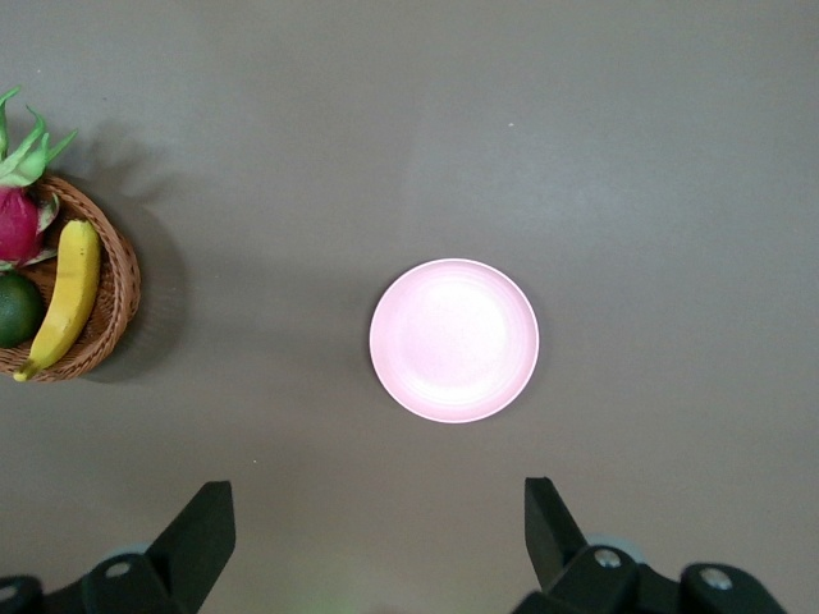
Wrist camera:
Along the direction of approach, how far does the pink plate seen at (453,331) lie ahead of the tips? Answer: About 43.0 centimeters
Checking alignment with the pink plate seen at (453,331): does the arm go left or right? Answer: Right
